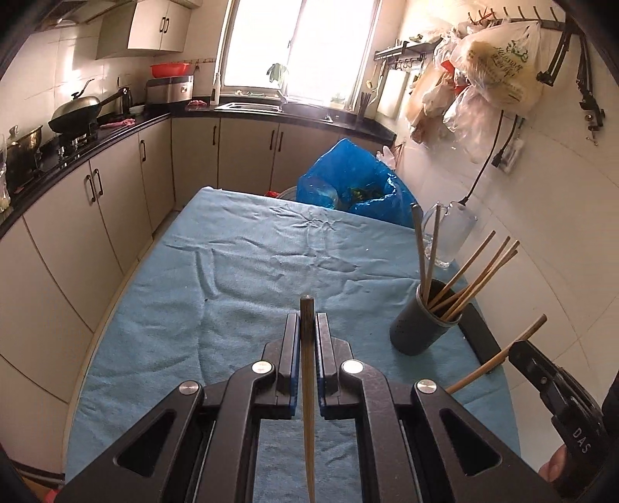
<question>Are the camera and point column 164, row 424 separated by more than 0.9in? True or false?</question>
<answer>true</answer>
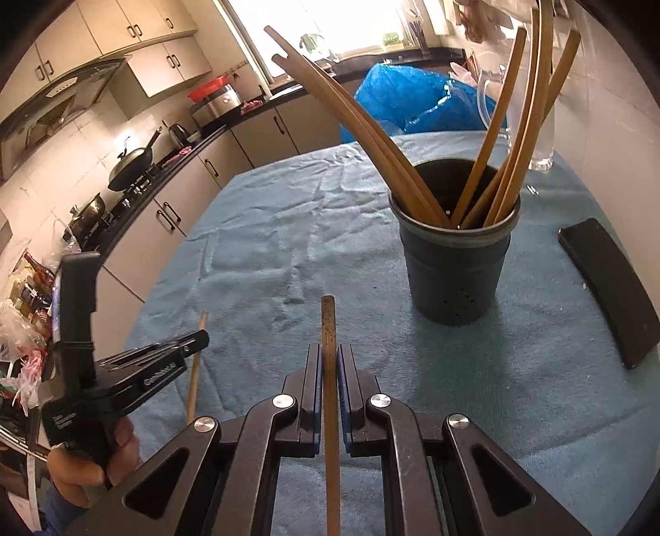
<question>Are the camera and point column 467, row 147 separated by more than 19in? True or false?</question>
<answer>false</answer>
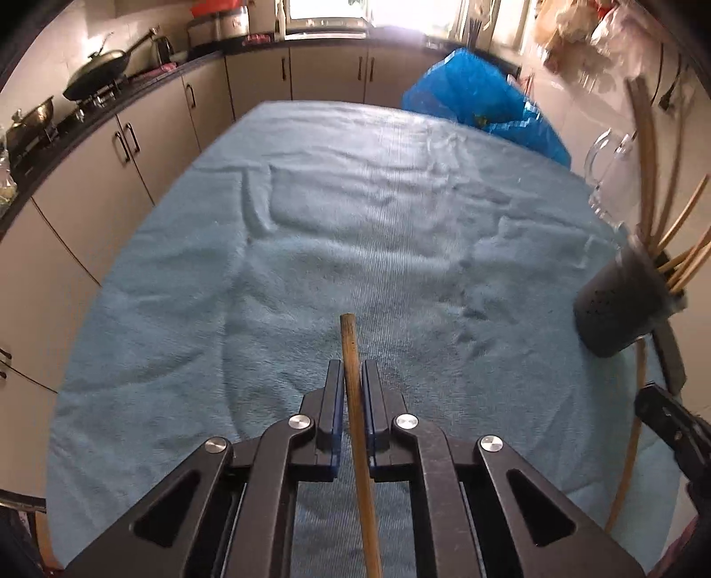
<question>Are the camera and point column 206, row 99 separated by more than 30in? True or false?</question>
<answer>true</answer>
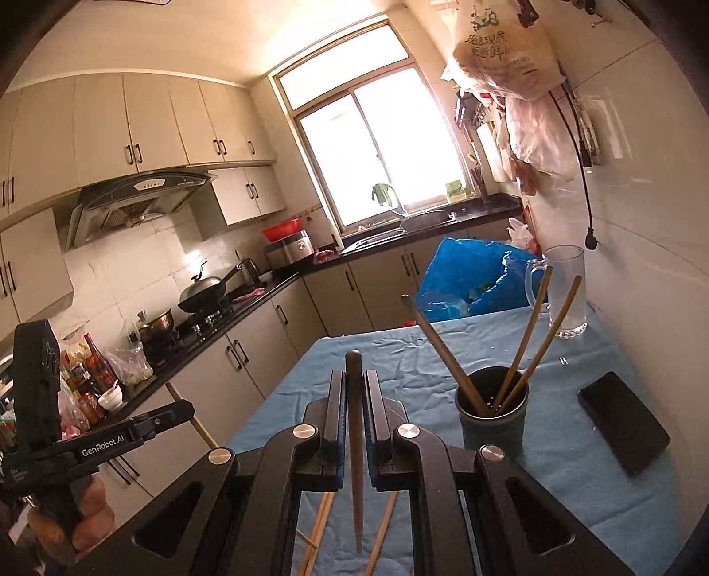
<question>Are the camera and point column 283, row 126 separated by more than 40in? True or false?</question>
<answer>true</answer>
